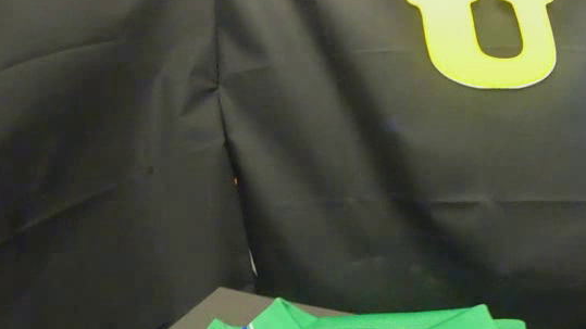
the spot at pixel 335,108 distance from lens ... 75.0cm.
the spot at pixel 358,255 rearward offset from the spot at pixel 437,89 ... 11.9cm.
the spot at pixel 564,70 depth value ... 54.9cm.
